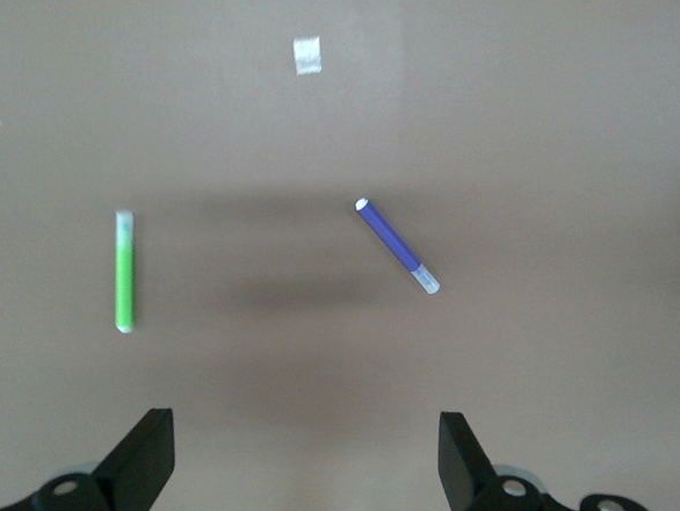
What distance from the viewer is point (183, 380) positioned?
0.523m

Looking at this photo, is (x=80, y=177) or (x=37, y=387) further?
(x=37, y=387)

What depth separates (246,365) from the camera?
1.709 feet

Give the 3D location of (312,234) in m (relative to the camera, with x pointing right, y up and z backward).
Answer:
(-0.029, 0.023, -0.479)

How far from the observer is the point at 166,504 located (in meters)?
0.574

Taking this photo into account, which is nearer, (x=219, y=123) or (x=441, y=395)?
(x=219, y=123)

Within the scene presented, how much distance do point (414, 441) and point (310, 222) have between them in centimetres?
30.9

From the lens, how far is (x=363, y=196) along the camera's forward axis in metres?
0.470

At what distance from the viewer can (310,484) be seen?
0.576 meters

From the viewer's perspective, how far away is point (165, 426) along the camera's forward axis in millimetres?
144

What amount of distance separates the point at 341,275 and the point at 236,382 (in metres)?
0.180

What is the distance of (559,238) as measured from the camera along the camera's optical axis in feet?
1.627

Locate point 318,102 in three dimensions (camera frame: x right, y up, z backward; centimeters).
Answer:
(-2.1, 15.0, -44.0)

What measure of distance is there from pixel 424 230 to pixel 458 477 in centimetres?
37.5

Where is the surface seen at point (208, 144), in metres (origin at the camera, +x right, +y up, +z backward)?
(-0.132, 0.111, -0.446)

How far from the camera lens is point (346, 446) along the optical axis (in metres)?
0.562

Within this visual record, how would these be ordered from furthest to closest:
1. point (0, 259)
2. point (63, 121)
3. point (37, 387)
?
1. point (37, 387)
2. point (0, 259)
3. point (63, 121)

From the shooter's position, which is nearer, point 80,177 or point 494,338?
point 80,177

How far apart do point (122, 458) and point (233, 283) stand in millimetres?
378

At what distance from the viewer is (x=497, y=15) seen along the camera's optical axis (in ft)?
1.395

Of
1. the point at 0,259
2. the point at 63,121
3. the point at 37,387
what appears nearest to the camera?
the point at 63,121

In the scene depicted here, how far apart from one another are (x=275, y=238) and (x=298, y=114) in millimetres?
130

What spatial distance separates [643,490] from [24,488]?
0.800 m
